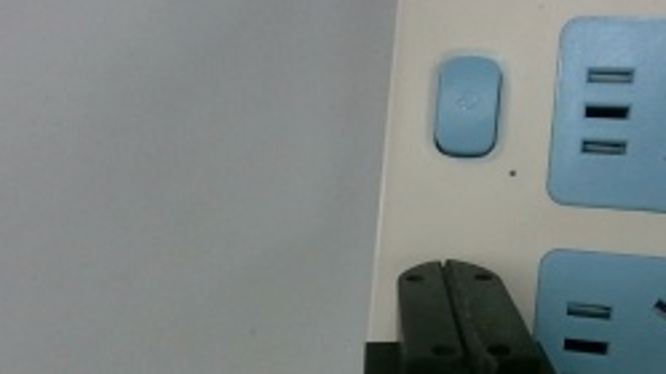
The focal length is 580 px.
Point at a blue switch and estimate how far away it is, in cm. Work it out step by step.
Location: (466, 105)
Opposite edges: (464, 157), (471, 58)
Size in pixels = sqrt((471 - 464)^2 + (157 - 58)^2) = 99 px
Actual size ≈ 1.8 cm
Depth = focal length * actual size / size in pixels = 580 * 1.8 / 99 = 10.5 cm
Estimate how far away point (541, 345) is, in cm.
10.4
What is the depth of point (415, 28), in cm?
11.1
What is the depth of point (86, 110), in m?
0.161
